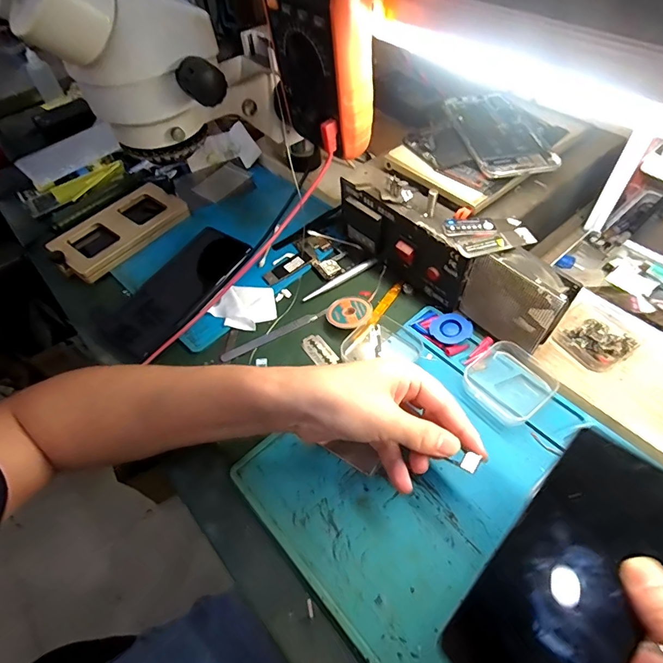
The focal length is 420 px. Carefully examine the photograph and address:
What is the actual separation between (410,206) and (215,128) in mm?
363

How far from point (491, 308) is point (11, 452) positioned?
0.40 metres

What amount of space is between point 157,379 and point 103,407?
4.0cm

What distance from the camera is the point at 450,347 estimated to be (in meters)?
0.39

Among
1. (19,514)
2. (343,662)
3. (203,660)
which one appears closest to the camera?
(343,662)

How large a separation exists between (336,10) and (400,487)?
318 millimetres

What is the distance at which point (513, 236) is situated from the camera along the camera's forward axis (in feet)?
1.17

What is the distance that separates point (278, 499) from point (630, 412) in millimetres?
305

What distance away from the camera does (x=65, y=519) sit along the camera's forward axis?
3.550ft

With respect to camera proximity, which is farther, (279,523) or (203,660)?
(203,660)

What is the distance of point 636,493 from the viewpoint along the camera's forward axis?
243 mm

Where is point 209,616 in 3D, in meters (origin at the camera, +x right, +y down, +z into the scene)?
(-0.132, 0.310, 0.455)

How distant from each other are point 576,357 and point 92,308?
0.50 m

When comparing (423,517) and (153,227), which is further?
(153,227)

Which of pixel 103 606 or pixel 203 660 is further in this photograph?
pixel 103 606

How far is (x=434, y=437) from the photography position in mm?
292

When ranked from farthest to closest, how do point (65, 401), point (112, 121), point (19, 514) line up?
point (19, 514) > point (112, 121) > point (65, 401)

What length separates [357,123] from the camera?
1.103 feet

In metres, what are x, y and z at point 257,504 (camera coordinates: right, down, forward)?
(-0.057, 0.134, 0.323)

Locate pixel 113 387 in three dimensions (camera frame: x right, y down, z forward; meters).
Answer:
(-0.160, 0.041, 0.307)

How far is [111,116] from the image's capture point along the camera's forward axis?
37.7cm

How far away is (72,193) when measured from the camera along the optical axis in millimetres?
564

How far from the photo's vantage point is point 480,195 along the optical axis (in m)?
0.37
